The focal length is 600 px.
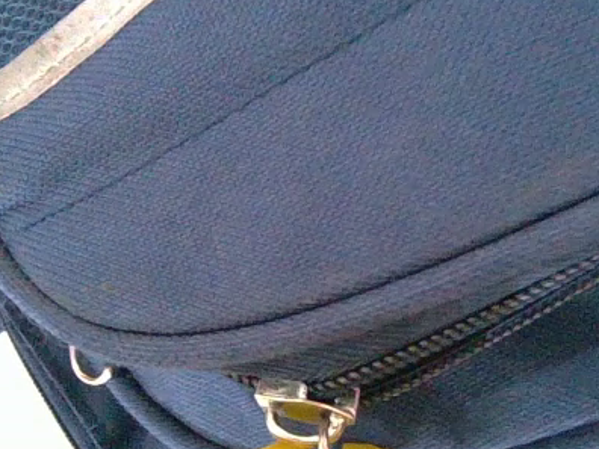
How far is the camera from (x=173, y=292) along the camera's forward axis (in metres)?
0.097

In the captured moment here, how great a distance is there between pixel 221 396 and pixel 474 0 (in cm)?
8.1

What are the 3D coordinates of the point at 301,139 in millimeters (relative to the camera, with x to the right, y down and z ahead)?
(0, -13, 94)

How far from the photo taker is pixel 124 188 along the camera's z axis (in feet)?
0.335

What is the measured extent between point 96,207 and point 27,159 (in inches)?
0.61

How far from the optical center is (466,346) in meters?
0.091

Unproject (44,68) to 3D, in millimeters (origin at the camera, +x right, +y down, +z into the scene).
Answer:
(-46, -28, 109)

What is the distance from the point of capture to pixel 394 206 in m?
0.087

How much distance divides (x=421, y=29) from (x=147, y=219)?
53mm

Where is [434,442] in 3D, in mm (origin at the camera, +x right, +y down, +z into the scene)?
(25, 40, 107)

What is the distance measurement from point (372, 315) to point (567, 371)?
0.042 metres

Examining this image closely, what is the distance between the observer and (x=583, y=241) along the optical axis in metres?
0.079

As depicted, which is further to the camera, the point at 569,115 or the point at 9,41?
the point at 9,41

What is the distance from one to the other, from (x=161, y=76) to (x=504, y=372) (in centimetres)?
7.8

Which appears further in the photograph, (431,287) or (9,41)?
(9,41)

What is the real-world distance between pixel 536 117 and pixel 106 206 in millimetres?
70

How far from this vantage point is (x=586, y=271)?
85 mm

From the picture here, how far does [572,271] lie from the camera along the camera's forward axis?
84mm

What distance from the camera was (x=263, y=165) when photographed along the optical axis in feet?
0.314

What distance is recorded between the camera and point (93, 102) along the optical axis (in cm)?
10.6

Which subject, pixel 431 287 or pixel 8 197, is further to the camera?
pixel 8 197
